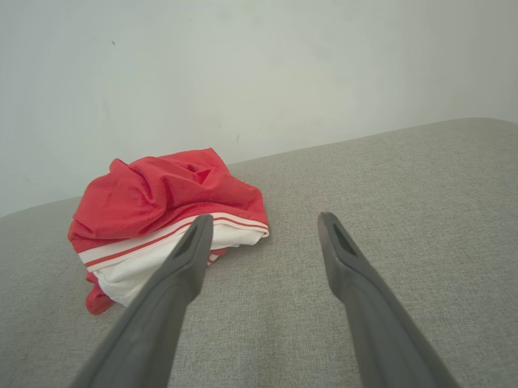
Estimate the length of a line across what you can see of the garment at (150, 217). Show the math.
Real size ≈ 14.7 cm
Opposite edges: (78, 253), (234, 177)
Size in the image = √((234 - 78)² + (253 - 177)²) = 174 px
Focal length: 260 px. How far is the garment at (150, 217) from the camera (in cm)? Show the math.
Depth = focal length × real size / size in the image = 260 × 14.7 / 174 = 22.0 cm
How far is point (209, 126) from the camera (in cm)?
59.8
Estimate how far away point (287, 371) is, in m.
0.163
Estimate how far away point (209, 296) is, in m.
0.217
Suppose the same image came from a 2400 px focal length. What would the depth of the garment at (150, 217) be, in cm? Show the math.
Depth = focal length × real size / size in the image = 2400 × 14.7 / 174 = 202.8 cm
